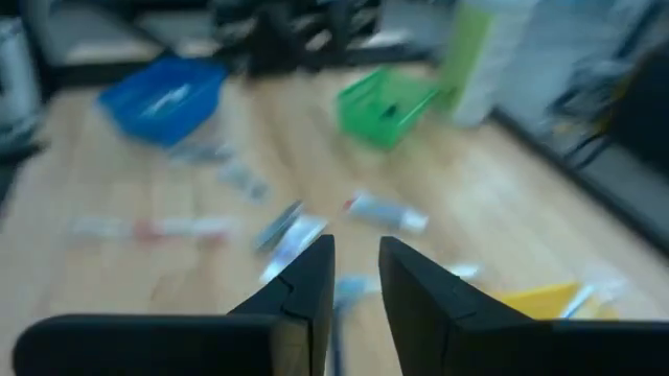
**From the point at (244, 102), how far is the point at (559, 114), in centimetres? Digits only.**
252.6

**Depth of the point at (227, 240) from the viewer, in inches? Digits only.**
14.7

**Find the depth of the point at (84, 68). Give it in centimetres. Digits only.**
58.6

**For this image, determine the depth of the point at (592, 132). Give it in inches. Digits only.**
86.3

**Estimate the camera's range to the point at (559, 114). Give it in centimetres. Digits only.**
236.2

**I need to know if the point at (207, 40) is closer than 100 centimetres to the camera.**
Yes.

